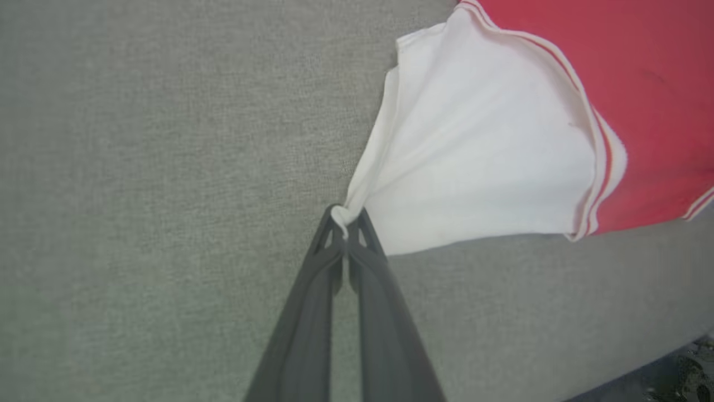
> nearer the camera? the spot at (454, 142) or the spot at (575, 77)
The spot at (454, 142).
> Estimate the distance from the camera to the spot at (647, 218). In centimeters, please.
16.5 centimetres.
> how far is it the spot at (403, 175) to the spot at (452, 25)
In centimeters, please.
11.3 centimetres.
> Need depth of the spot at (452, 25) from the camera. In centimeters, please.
17.8 centimetres.
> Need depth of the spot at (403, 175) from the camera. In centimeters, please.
14.6 centimetres.
